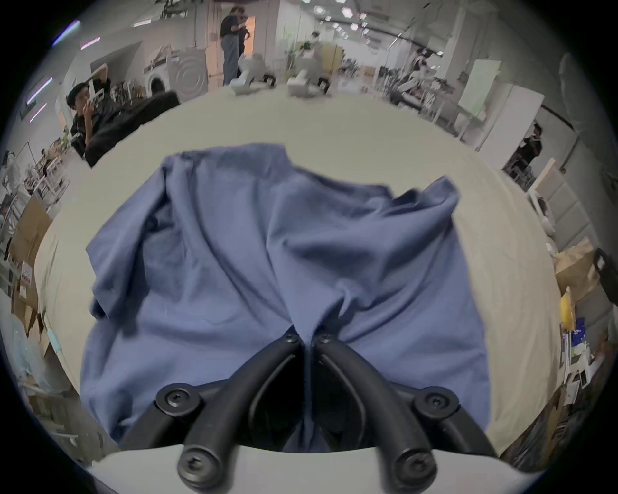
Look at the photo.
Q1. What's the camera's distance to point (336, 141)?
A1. The camera is 28.5 centimeters from point (336, 141).

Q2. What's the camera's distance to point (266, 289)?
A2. The camera is 14.8 centimeters from point (266, 289).

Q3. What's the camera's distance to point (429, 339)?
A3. The camera is 13.7 centimeters from point (429, 339).

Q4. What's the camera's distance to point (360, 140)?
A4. The camera is 30.5 centimeters from point (360, 140).

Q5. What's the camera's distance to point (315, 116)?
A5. The camera is 35.6 centimeters from point (315, 116).

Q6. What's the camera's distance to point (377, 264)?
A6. The camera is 16.0 centimeters from point (377, 264).

